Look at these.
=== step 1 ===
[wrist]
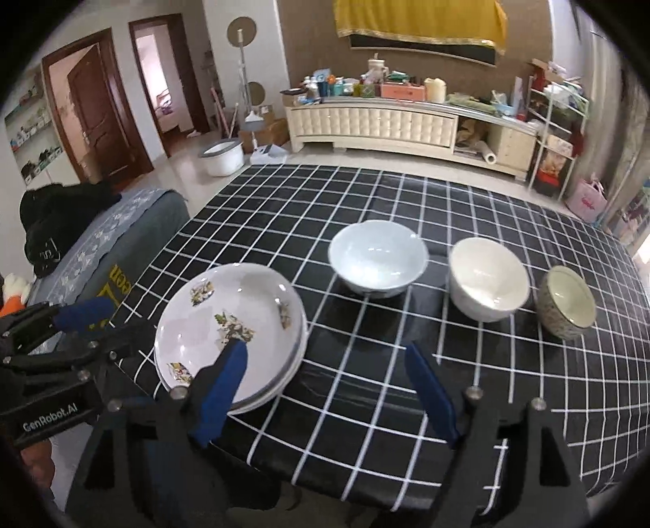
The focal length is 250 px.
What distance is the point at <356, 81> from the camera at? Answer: 119.4 cm.
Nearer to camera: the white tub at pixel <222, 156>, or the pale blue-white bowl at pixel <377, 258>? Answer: The pale blue-white bowl.
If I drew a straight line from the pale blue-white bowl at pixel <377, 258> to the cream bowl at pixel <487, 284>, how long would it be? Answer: 15.1 cm.
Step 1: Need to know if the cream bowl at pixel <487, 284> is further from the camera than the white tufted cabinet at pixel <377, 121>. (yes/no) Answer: No.
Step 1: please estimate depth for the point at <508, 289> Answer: 24.4 cm.
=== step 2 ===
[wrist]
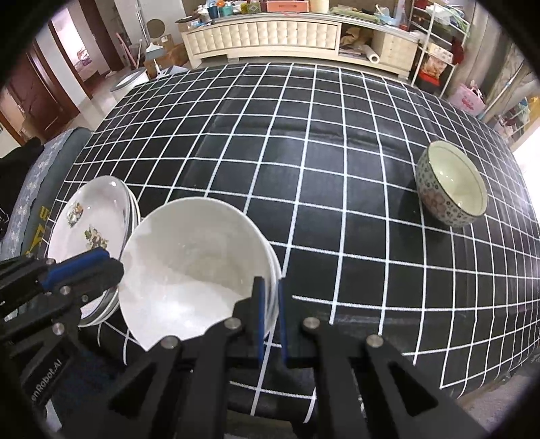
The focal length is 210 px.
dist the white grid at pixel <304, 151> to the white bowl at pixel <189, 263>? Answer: 17.2 cm.
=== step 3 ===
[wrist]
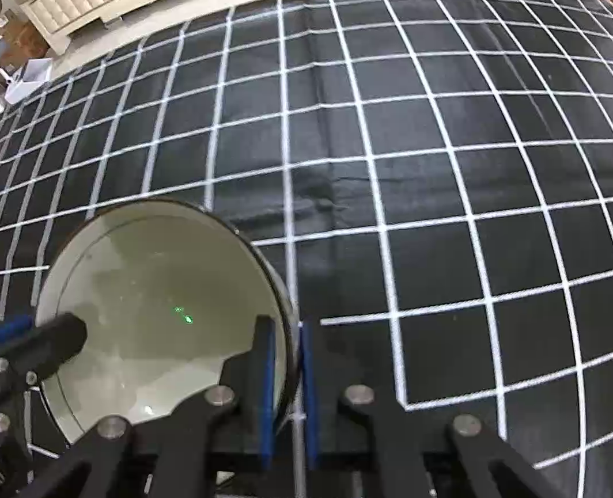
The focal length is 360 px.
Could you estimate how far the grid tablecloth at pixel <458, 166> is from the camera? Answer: 18.4 cm.
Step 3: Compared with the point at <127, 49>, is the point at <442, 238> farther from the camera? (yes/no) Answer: No.
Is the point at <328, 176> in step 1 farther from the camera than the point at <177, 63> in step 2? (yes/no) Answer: No.
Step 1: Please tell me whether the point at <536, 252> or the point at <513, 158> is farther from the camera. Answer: The point at <513, 158>.
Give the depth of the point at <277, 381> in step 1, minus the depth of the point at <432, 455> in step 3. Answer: 13.2 cm.
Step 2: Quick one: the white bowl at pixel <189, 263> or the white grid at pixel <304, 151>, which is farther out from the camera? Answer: The white grid.
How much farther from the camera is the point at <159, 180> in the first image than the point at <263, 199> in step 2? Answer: 159.7 cm.
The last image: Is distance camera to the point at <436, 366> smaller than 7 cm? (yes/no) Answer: No.
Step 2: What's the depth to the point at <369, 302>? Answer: 16.0 cm.
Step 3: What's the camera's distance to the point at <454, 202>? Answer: 17.7 cm.
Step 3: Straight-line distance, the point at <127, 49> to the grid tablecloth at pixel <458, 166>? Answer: 34.0 cm.
